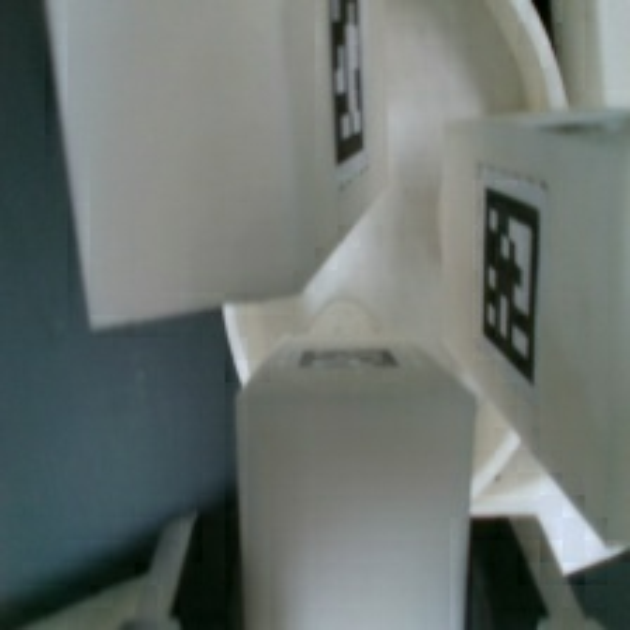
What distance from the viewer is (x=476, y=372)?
0.110 m

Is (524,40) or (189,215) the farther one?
(524,40)

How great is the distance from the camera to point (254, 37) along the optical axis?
0.207 ft

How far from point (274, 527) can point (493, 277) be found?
0.197 ft

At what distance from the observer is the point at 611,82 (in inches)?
4.49

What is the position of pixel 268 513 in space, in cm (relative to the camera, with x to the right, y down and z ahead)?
(-0.8, 1.8, 7.2)

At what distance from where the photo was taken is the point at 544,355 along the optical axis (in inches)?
3.25

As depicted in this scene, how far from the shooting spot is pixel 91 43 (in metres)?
0.066

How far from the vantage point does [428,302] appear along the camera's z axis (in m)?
0.149

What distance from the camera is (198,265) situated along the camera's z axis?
6.9 centimetres

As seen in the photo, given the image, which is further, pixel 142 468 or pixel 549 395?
pixel 142 468

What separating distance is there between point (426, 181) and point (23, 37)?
0.148 metres

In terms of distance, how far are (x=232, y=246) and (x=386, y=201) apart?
87mm

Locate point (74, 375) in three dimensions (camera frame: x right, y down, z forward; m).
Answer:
(-0.100, 0.015, 0.183)

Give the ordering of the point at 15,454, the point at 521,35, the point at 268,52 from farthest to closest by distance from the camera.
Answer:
the point at 15,454 → the point at 521,35 → the point at 268,52

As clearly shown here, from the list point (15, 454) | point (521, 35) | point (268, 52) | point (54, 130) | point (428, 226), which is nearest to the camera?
point (268, 52)

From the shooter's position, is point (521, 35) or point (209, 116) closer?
point (209, 116)

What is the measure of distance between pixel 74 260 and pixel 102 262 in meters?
0.121

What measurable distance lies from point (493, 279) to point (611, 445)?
0.126 ft

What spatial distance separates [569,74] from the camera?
11.9 cm

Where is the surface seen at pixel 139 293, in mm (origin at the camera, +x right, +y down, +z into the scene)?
(-29, -1, 71)

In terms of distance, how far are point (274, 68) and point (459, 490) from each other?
0.154 ft

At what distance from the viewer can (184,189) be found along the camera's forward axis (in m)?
0.068
